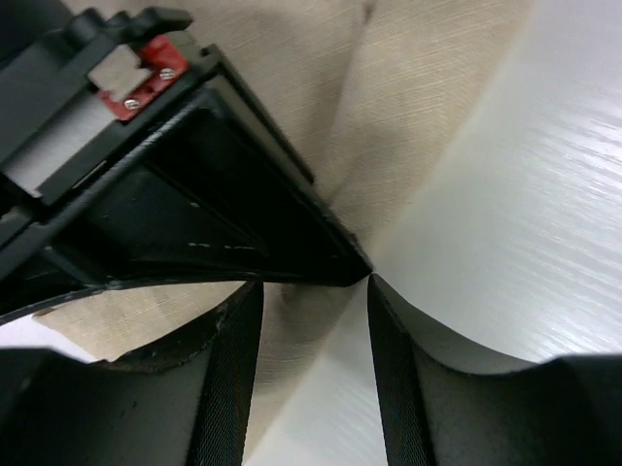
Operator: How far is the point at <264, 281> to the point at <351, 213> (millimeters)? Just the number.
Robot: 47
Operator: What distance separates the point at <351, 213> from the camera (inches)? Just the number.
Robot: 5.9
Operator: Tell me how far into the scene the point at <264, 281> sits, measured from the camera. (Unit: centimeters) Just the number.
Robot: 12.3
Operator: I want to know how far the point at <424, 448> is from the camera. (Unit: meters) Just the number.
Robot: 0.072
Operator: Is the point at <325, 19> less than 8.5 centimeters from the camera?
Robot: no
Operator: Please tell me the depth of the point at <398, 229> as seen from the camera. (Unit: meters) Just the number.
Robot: 0.146
